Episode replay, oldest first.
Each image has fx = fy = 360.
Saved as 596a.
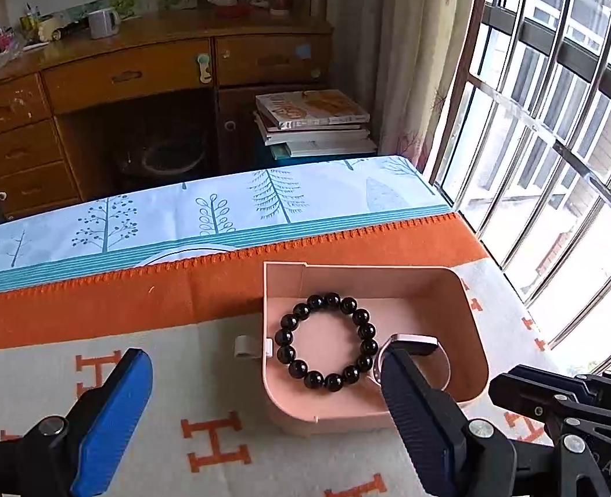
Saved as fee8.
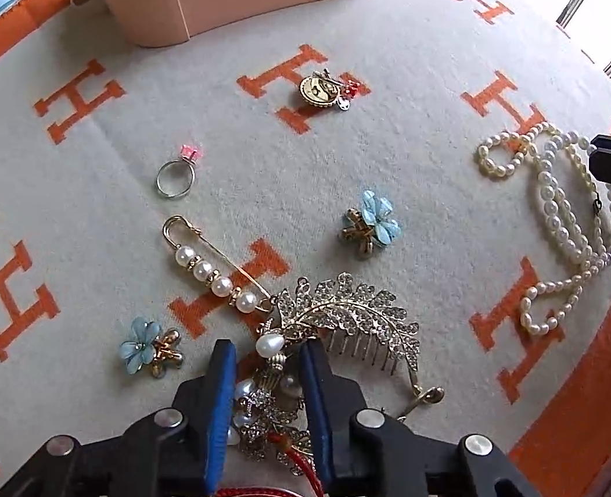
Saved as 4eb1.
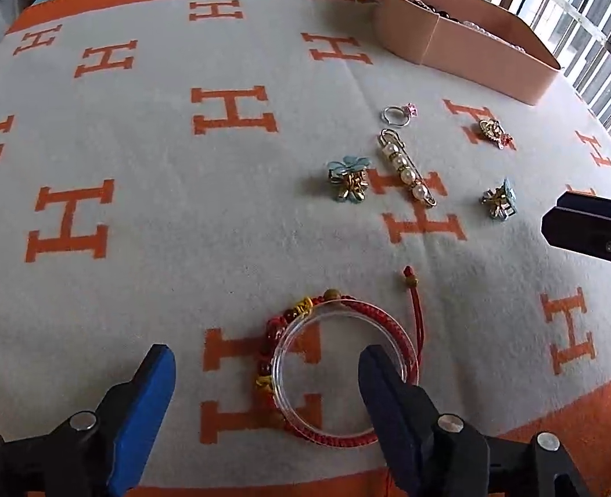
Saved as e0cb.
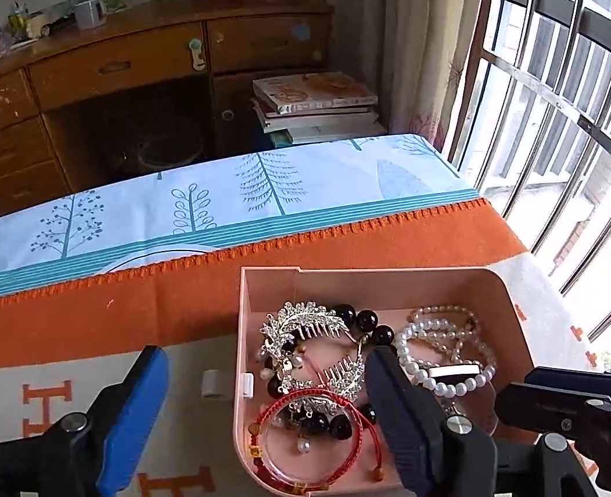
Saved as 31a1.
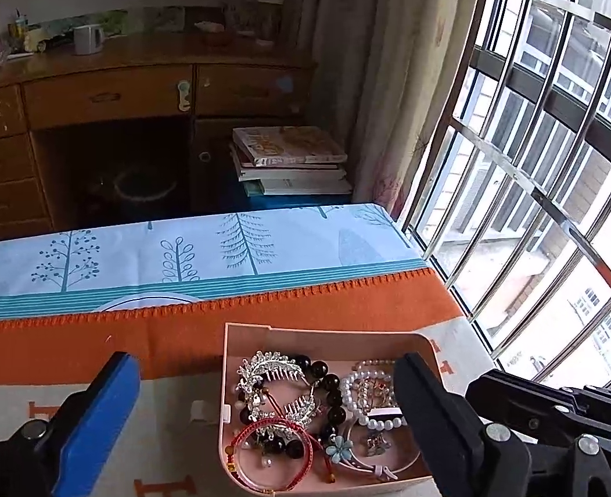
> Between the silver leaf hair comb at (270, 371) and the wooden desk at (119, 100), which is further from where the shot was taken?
wooden desk
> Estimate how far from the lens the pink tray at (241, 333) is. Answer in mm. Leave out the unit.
270
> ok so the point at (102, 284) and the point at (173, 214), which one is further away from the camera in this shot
point at (173, 214)
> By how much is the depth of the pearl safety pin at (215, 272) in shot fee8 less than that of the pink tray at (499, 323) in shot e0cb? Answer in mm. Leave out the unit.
89
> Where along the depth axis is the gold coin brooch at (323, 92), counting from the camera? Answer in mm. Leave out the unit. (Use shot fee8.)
152
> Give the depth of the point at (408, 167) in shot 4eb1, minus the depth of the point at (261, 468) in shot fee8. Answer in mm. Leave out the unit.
68
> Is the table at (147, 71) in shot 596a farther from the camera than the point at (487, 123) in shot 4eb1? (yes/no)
Yes
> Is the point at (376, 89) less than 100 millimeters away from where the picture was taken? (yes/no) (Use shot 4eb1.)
No
